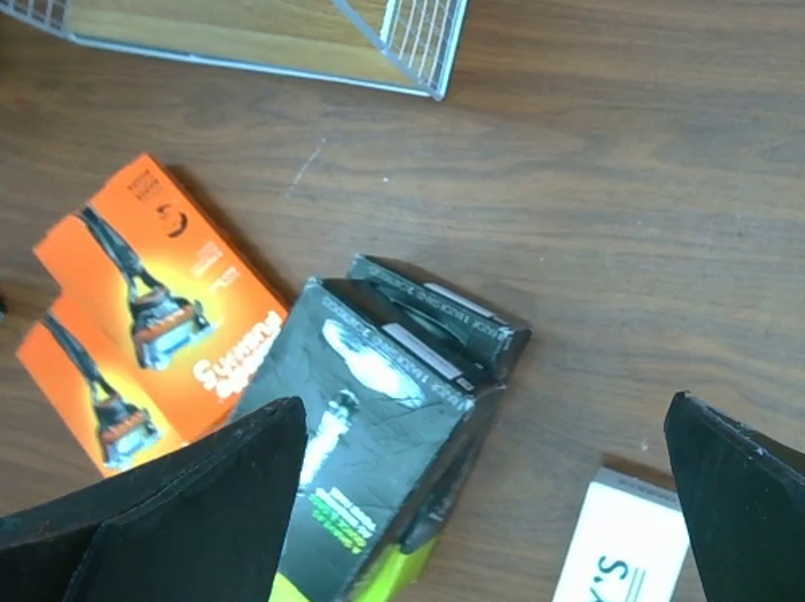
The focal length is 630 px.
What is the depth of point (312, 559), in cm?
30.2
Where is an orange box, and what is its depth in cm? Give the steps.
Pixel: (143, 260)
Edge pixels: (115, 343), (230, 245)
Size in pixels = √((230 - 115)² + (343 - 245)²) = 151 px
Actual size ≈ 9.8 cm
Distance from the camera = focal length × actual size / size in pixels = 630 × 9.8 / 151 = 40.9 cm
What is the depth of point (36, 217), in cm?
48.0
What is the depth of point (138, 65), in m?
0.449
